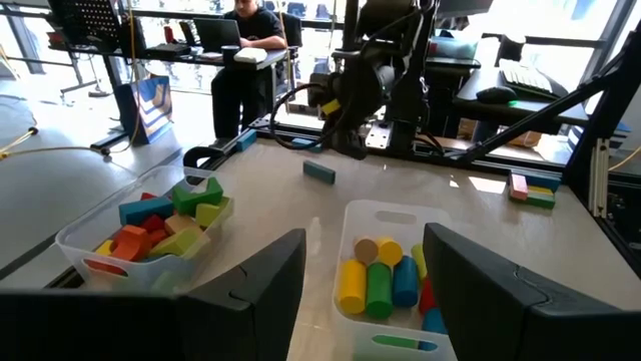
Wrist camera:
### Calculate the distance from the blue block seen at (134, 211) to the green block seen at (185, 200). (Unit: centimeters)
about 6.3 centimeters

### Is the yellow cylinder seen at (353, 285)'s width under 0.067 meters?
yes

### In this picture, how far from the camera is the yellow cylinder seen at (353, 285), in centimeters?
about 37.5 centimeters

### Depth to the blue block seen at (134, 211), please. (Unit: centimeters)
about 41.3 centimeters

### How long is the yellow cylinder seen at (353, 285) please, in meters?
about 0.063 meters

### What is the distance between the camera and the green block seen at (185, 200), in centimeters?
about 42.6 centimeters

